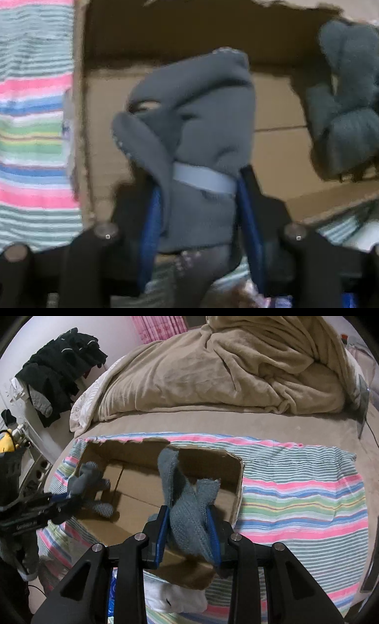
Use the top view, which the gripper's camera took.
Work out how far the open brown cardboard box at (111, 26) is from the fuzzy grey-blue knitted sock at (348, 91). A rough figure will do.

~17cm

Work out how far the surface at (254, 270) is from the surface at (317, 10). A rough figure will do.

~18cm

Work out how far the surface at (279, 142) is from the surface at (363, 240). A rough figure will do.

~10cm

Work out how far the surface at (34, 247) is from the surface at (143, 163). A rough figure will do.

~10cm

